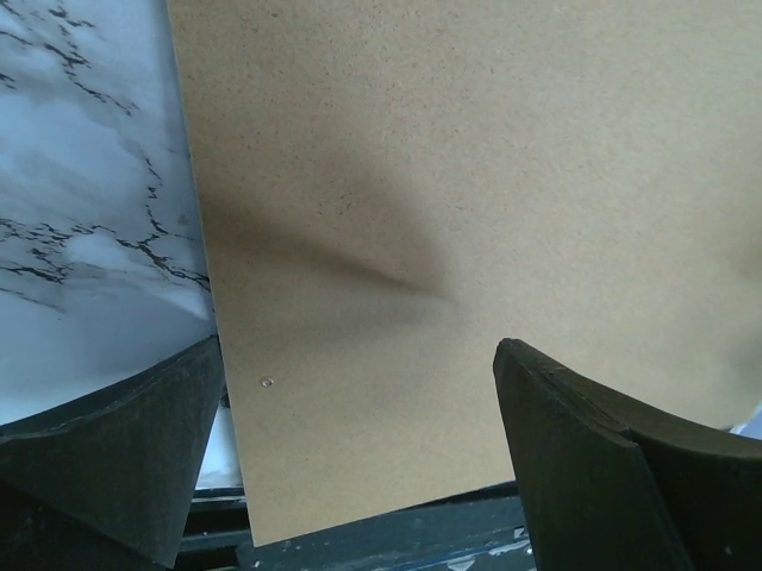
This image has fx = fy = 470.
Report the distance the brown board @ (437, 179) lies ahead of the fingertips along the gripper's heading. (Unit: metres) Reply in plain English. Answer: 0.040 m or so.
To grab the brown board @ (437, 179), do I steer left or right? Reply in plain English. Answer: right
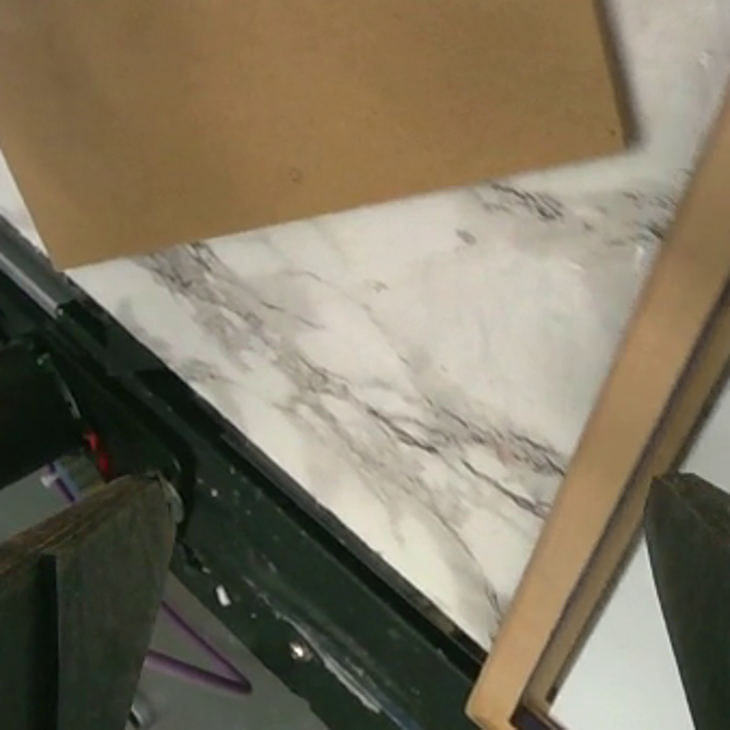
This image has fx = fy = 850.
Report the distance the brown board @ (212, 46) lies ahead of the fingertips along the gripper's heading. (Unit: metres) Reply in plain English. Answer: 0.165 m or so.
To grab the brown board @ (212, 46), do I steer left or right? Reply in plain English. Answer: left
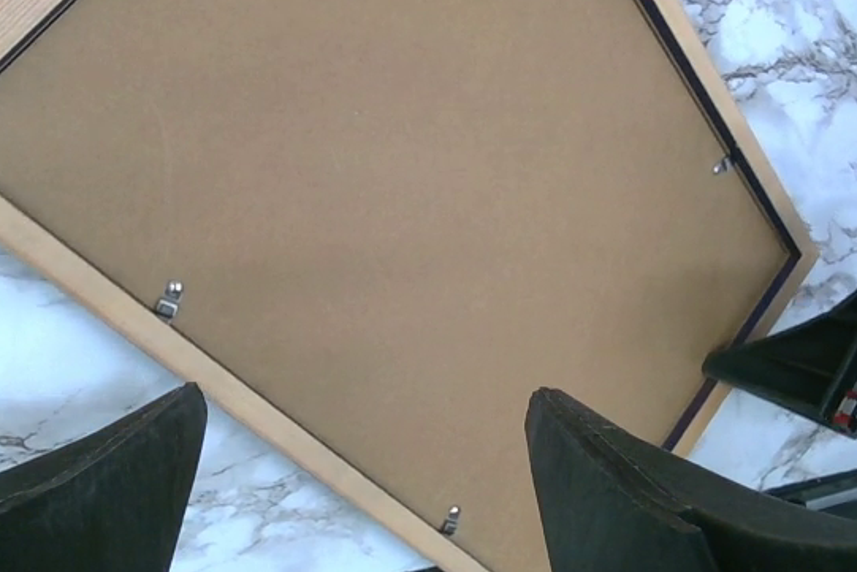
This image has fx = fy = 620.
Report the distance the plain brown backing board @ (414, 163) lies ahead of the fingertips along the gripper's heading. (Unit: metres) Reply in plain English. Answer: 0.185 m or so.
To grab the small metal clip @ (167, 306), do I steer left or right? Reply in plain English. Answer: left
